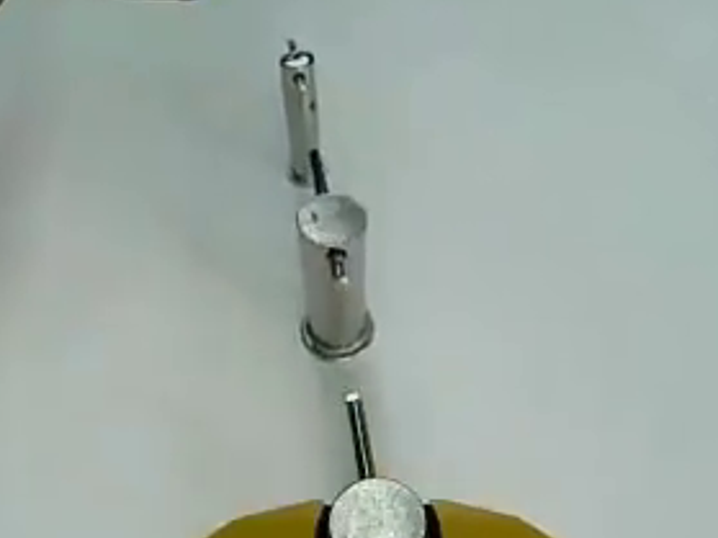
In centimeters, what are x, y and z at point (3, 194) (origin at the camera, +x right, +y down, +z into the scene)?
(-19.3, -4.0, 25.0)

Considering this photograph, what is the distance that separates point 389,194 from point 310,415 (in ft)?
0.36

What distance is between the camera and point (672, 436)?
0.573 feet

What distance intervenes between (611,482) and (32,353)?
0.23 metres

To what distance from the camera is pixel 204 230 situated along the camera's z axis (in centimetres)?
23.2

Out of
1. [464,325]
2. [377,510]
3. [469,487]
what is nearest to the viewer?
[377,510]

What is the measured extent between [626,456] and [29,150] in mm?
333

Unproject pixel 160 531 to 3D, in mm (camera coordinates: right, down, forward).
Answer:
(-65, 87, 157)

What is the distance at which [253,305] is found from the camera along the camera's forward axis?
0.21m

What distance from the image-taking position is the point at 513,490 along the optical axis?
16.7 cm

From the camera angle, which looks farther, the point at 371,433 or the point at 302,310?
the point at 302,310

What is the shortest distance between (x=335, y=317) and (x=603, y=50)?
0.29m

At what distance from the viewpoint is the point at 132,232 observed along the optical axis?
0.23 m

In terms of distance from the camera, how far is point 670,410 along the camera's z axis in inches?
7.11

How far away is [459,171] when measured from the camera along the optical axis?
0.833 feet

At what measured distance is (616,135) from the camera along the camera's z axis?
0.27 meters

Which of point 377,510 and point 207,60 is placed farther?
point 207,60

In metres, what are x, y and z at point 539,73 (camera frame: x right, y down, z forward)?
(0.111, -0.120, 0.306)

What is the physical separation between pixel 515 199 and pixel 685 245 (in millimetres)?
88

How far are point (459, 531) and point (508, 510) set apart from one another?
0.259 feet

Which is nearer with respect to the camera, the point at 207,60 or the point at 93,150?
the point at 93,150

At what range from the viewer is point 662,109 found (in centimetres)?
29.1

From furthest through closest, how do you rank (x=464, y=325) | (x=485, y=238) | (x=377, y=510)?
(x=485, y=238)
(x=464, y=325)
(x=377, y=510)
